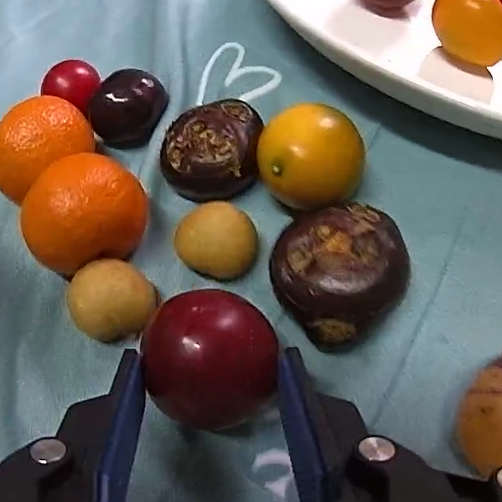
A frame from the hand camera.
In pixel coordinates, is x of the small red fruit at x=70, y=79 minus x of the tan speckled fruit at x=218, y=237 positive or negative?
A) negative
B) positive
A
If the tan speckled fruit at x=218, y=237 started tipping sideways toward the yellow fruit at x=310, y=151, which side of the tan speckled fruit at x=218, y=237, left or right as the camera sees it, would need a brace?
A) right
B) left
A
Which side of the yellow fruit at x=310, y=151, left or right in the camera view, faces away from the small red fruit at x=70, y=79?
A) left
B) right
B
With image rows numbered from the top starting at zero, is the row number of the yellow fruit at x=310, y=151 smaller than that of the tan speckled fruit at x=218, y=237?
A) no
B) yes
B
